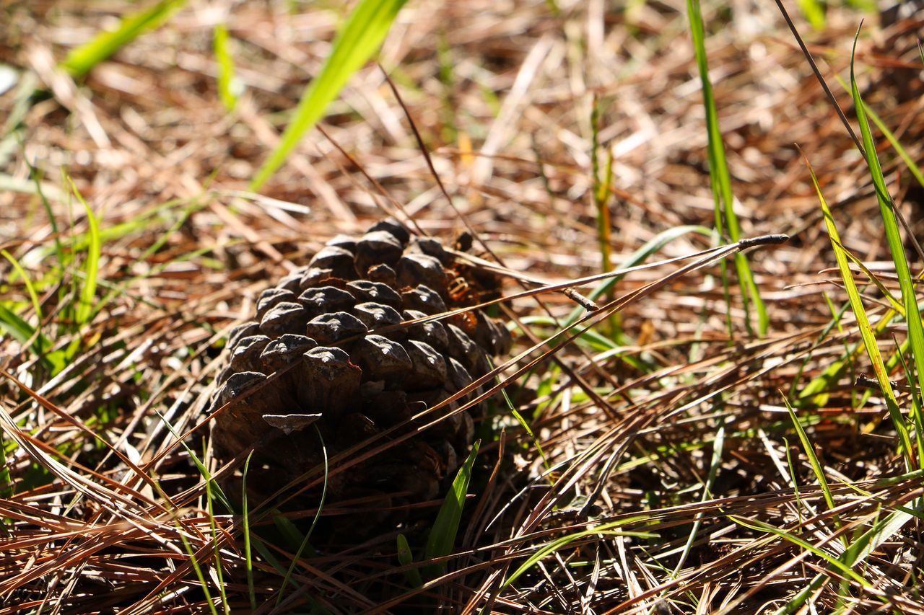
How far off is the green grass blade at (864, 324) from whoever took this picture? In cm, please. roughly 28.2 cm
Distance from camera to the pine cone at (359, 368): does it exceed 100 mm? yes
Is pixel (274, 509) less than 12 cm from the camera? no
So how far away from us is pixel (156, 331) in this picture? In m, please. roughly 0.369 m
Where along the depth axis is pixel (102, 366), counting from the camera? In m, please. roughly 0.348 m
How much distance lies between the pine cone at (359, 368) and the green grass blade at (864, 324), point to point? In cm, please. roughly 12.6 cm
